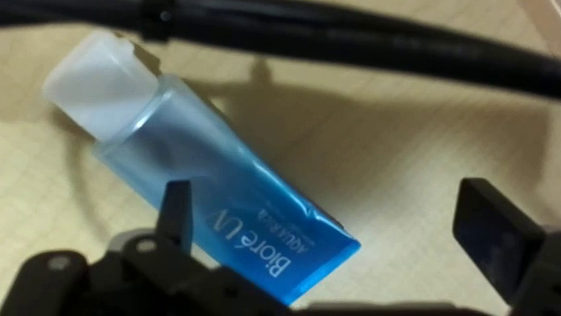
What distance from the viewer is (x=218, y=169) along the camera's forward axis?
7.17 inches

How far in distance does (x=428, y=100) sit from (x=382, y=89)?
26 millimetres

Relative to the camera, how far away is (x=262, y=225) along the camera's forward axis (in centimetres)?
19.4

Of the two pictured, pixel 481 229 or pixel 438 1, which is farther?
pixel 438 1

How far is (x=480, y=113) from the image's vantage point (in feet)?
0.81

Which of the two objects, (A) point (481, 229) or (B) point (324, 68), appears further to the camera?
(B) point (324, 68)

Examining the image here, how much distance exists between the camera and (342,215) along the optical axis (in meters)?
0.24

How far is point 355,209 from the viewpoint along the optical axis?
239mm

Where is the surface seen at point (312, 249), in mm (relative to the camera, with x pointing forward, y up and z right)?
(202, -37, 12)

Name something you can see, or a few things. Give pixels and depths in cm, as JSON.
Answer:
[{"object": "blue tube", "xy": [226, 170], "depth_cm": 18.4}]

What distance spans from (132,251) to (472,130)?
190mm

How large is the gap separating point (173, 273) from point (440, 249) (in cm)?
19.7

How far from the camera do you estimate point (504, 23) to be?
0.755 feet

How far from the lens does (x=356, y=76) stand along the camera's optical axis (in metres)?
0.21

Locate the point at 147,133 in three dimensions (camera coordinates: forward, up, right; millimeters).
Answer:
(167, 8, -46)

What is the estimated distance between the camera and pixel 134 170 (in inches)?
6.79

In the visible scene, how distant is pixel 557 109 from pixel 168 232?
0.22m
